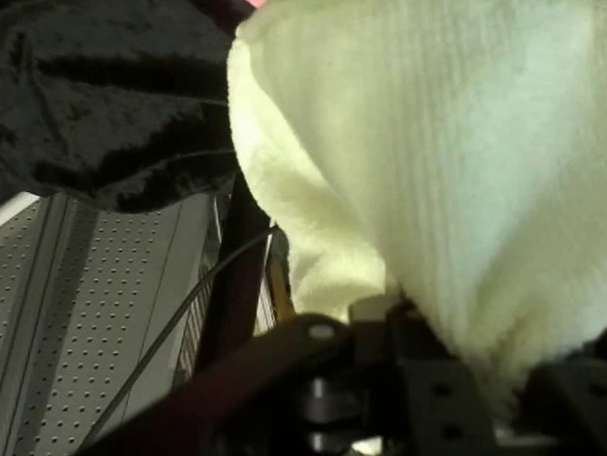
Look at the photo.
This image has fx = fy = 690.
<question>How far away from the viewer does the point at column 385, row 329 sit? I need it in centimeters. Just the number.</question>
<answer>12.7</answer>
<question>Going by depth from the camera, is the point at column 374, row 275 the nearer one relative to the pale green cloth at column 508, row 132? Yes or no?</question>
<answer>no</answer>
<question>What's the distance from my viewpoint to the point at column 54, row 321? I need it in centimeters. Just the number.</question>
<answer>118.0</answer>
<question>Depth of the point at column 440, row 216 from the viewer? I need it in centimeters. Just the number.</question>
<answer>12.4</answer>
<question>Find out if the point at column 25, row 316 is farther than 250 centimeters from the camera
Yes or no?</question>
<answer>no</answer>
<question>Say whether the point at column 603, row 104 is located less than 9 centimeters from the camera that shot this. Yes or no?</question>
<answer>no</answer>
